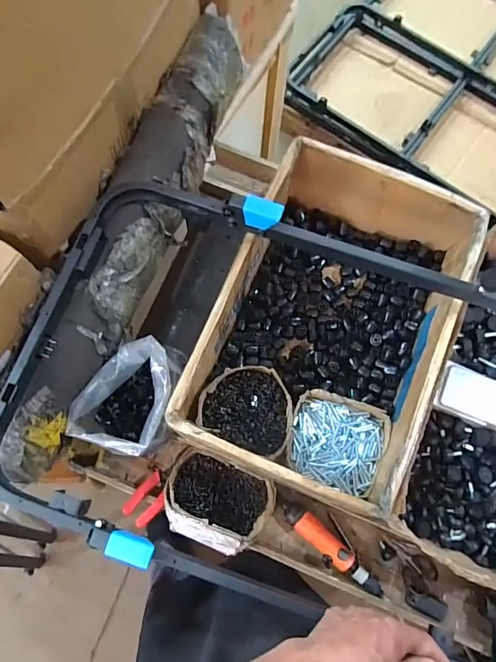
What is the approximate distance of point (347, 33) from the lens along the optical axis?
1.81 metres

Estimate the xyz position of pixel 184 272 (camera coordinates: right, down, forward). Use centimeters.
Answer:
(-13.5, -11.5, 90.3)

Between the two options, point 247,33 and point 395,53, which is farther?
point 395,53

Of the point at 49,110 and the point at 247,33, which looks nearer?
the point at 49,110

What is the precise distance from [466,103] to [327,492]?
1.76m

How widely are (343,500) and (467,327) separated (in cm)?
43.6

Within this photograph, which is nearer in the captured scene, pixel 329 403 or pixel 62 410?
pixel 62 410

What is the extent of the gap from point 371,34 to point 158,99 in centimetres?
145.8

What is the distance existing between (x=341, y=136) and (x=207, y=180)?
0.92 m

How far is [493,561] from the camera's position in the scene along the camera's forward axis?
635mm

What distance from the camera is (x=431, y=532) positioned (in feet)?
2.19

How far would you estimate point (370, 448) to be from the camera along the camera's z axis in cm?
66.8

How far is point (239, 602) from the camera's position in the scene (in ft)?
2.32

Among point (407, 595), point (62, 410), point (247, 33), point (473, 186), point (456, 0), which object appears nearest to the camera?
point (62, 410)

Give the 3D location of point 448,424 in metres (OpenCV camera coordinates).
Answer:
(0.345, 0.166, 0.708)

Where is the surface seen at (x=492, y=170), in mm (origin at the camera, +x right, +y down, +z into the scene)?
(936, -597, 1719)

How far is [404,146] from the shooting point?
1.63 metres

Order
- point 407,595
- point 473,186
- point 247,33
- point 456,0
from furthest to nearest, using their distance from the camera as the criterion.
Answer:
point 456,0, point 473,186, point 247,33, point 407,595

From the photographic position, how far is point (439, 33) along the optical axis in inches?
72.81

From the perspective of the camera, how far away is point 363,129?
1625 mm

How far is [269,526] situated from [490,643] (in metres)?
0.42

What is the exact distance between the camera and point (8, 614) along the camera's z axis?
47.26 inches

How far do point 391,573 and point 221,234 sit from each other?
0.73m
